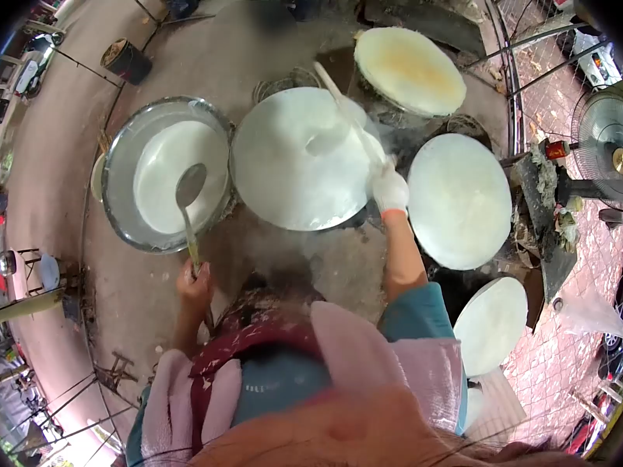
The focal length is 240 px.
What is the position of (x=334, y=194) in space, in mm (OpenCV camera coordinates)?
(57, -96, 579)

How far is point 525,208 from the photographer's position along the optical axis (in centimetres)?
68.6

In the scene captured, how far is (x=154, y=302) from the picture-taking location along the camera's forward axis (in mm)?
1441

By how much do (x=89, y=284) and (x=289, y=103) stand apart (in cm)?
219.0

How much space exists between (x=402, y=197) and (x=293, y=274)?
2.919ft

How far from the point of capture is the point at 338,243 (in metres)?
1.348

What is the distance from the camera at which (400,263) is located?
435 mm

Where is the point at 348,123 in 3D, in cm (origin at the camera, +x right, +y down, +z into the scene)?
(9.4, -28.1, 56.0)

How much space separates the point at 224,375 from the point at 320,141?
53.1 centimetres

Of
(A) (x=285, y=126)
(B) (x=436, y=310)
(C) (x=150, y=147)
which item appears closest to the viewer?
(B) (x=436, y=310)

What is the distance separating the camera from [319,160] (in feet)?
1.866

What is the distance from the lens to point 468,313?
1.949ft

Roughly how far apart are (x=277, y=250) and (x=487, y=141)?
1.347 metres

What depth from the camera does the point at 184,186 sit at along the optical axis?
16.10 inches

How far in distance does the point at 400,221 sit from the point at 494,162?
0.443m

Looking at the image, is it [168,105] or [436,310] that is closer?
[436,310]

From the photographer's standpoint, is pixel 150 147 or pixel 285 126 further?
pixel 150 147

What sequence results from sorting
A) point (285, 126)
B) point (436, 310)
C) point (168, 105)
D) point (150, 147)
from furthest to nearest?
point (150, 147)
point (168, 105)
point (285, 126)
point (436, 310)

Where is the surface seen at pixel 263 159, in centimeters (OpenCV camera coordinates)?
(-11.7, -18.2, 56.2)

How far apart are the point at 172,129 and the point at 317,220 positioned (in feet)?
2.259

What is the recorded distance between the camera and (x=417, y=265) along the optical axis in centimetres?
43.2

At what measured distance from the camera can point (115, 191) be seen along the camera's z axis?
65.0 centimetres

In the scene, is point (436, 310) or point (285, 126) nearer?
point (436, 310)
